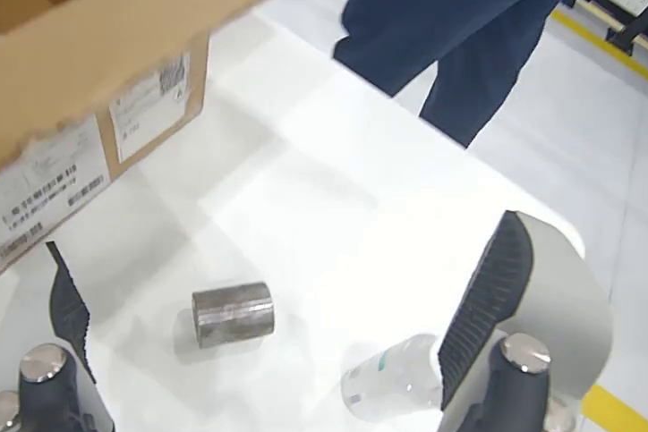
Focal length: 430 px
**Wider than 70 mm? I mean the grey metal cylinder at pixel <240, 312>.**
no

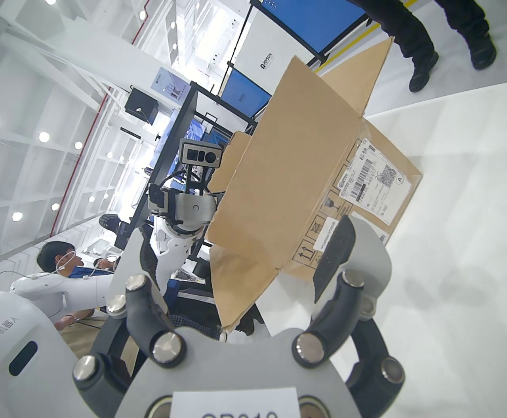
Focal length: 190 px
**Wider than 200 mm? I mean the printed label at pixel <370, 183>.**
no

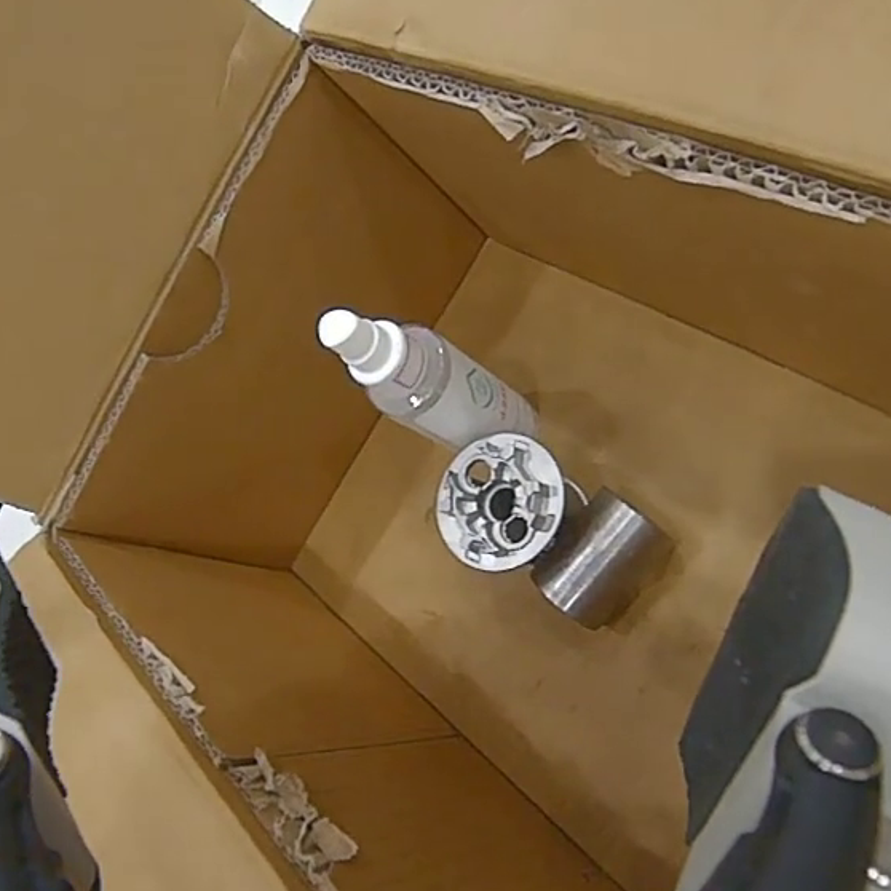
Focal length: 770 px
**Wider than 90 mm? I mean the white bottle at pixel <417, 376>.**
no

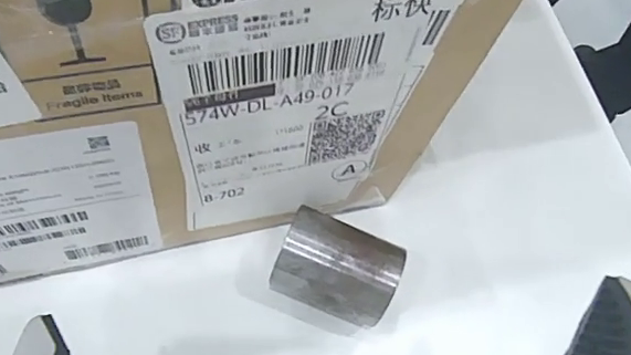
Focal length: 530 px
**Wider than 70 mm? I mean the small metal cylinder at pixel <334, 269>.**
no

